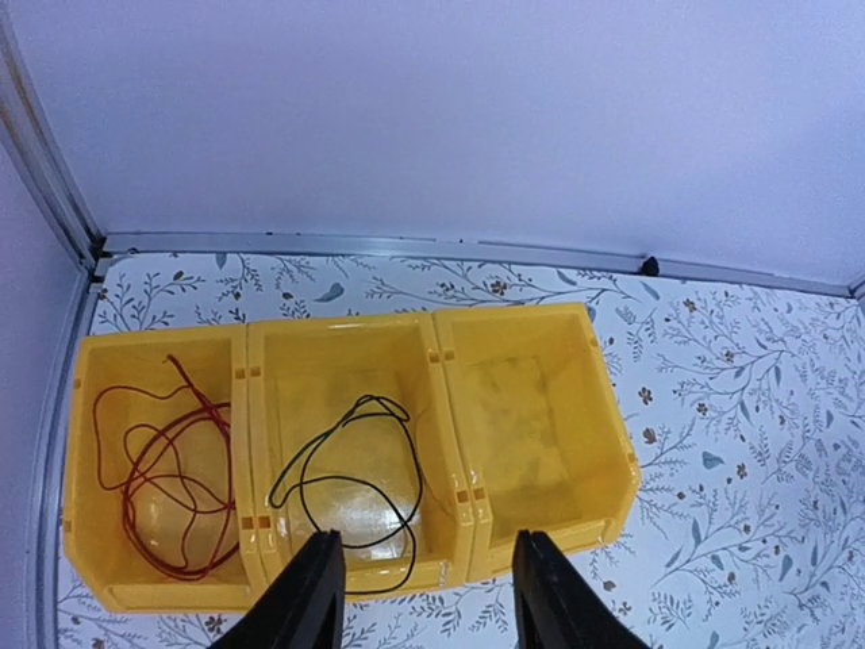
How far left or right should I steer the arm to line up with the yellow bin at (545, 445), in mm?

right: 93 millimeters

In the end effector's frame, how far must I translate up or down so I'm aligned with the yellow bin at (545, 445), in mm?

down: 158 millimeters

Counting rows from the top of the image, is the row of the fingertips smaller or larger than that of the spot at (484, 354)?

larger

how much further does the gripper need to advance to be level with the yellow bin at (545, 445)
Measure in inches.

approximately 8.4 inches

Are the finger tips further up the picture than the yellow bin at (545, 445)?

no

